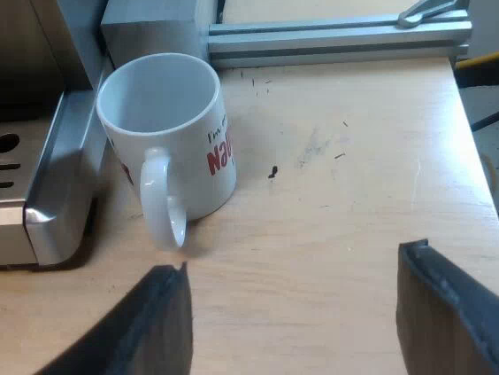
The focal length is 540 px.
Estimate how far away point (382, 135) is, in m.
0.458
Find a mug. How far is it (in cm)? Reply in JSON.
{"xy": [159, 105], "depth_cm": 41.4}
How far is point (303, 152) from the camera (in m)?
0.451
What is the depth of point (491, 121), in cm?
112.2
